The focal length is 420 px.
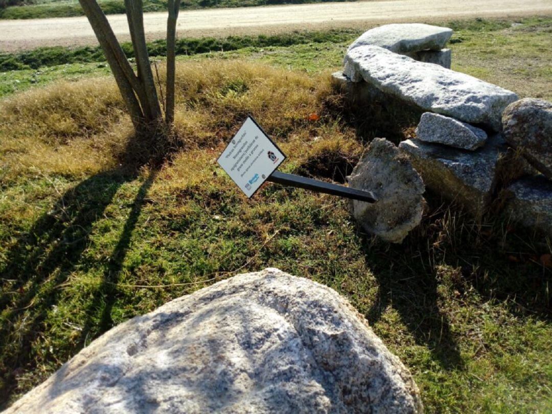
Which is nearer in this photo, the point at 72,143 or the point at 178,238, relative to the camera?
the point at 178,238

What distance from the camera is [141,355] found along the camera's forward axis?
1.86 meters

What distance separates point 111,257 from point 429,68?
156 inches

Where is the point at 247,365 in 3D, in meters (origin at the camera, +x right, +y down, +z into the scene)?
(-0.12, 0.67, 1.76)

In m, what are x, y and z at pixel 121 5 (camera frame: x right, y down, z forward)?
(-4.85, -6.33, 13.15)

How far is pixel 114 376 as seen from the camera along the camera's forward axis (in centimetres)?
173

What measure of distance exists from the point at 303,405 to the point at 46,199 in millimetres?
3448

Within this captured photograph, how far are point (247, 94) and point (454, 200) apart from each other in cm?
330

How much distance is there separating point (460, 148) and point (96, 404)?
358 centimetres

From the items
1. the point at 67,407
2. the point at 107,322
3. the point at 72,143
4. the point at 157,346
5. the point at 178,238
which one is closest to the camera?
the point at 67,407

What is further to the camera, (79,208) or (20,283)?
(79,208)

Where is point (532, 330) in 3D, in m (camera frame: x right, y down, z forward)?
(1.87, 0.90, 3.04)

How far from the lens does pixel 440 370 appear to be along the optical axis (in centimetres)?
277

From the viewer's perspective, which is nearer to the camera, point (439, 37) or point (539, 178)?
point (539, 178)

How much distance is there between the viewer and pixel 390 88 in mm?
4762

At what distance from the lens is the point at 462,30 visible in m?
10.8

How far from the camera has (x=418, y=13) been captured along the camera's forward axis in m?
13.0

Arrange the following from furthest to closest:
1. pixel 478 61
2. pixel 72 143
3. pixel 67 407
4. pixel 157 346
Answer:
pixel 478 61
pixel 72 143
pixel 157 346
pixel 67 407

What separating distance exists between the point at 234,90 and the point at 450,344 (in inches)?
180

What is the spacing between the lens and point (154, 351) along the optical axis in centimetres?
188

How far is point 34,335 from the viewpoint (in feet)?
9.58

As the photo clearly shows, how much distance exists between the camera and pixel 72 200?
4.00 m

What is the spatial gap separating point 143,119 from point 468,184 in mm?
3680
